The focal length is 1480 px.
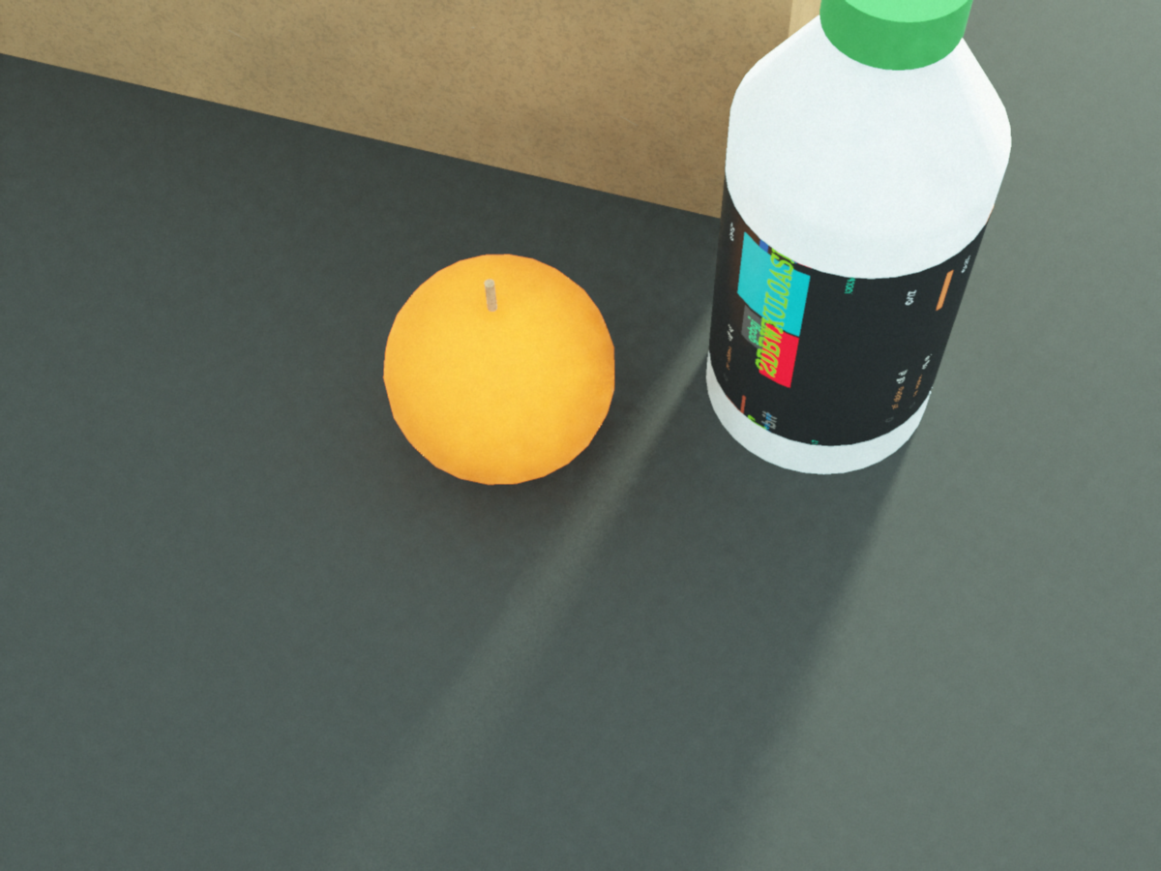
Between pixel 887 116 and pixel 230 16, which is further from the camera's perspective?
pixel 230 16

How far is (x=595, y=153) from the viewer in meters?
0.446

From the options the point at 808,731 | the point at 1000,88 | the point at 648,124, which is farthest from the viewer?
the point at 1000,88

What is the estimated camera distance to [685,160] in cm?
43.6

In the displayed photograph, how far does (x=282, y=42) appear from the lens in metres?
0.448

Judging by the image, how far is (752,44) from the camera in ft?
1.280

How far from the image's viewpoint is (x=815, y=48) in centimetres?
31.1

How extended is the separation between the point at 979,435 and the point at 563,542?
0.120 meters

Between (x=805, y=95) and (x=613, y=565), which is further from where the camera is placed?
(x=613, y=565)

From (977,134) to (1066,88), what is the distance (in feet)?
0.601

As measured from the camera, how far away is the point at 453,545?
398mm

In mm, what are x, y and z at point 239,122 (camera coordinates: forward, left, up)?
(478, 110, 101)

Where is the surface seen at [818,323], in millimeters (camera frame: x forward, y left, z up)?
(348, -56, 26)

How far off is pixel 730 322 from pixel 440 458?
82mm

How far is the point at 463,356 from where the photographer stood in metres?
0.364

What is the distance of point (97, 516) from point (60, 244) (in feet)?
0.323

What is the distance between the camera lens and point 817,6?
1.444ft

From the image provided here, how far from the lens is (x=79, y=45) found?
480 mm

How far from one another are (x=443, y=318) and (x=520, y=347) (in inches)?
0.85

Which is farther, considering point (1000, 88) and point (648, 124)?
point (1000, 88)

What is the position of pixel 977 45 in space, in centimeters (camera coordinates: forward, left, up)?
(48.9, -13.1, 12.9)

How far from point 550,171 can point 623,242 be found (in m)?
0.034

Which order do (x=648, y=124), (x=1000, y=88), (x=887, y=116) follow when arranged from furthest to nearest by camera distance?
(x=1000, y=88), (x=648, y=124), (x=887, y=116)
